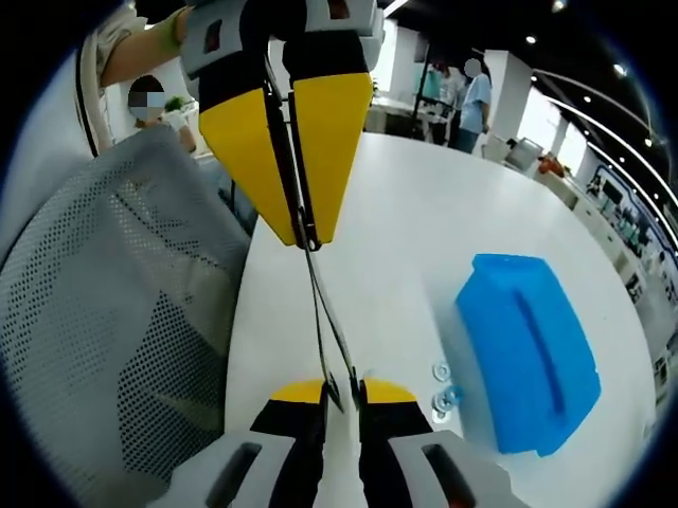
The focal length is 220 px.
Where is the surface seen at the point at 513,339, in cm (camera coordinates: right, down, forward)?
(11.7, 4.6, 11.5)

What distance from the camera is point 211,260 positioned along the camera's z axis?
0.577ft

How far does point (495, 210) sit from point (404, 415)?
418mm

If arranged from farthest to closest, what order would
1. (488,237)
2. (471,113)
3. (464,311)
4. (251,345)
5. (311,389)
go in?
(471,113)
(488,237)
(464,311)
(251,345)
(311,389)

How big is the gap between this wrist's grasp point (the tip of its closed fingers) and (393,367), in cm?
4.1

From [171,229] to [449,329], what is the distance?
242mm

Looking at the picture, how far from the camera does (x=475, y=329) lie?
6.28 inches

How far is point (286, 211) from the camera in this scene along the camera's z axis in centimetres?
5.2

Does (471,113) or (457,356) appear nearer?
(457,356)

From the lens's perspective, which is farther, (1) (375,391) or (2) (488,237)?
(2) (488,237)

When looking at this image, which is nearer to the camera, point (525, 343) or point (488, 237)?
point (525, 343)

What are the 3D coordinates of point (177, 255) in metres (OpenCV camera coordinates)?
(-0.127, -0.012, 0.139)

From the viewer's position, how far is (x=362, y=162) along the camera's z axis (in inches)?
15.36

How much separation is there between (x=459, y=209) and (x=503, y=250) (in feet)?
0.32

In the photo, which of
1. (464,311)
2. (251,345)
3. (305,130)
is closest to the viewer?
(305,130)

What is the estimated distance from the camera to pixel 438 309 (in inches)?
7.26

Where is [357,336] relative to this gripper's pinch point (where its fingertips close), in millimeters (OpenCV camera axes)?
(8, -13, 37)

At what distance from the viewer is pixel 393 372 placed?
14.5 centimetres

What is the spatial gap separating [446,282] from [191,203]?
24.9cm

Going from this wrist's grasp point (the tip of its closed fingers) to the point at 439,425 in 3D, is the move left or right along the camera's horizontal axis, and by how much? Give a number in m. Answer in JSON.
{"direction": "right", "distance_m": 0.064}

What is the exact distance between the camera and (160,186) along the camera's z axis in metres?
0.12

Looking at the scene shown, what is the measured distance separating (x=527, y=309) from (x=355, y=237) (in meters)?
0.21

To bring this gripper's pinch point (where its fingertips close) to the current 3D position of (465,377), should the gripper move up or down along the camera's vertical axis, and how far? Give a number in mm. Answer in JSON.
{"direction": "down", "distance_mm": 22}

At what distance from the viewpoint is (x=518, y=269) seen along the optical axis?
6.87 inches

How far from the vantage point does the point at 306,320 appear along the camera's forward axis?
6.59 inches

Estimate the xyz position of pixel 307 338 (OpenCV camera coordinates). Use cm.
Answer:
(-2.5, 4.9, 15.7)

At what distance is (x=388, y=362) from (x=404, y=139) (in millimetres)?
653
